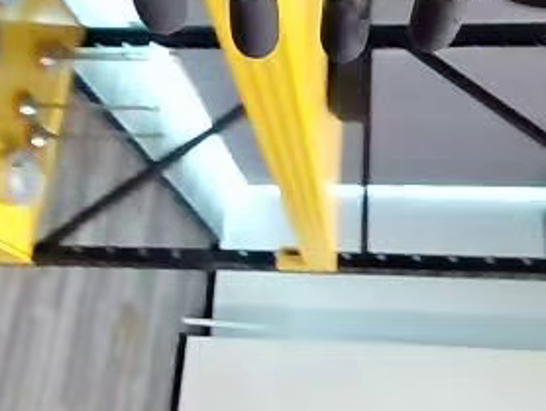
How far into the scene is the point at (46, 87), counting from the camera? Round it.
99 centimeters
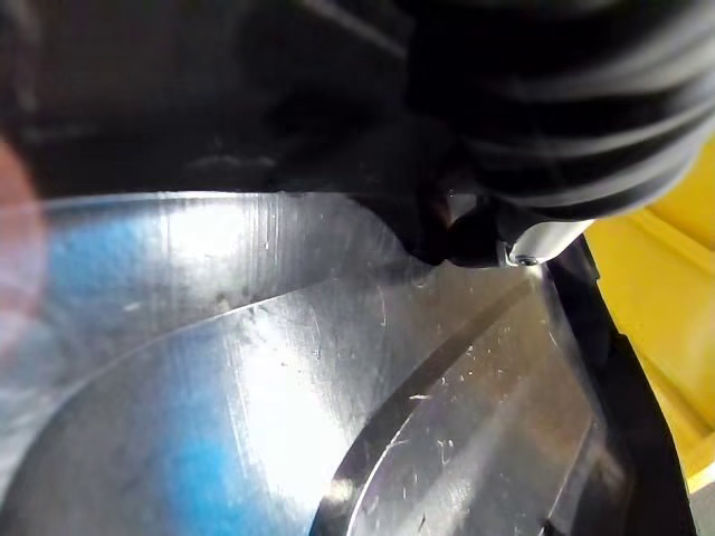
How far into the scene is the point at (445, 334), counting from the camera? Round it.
13 centimeters
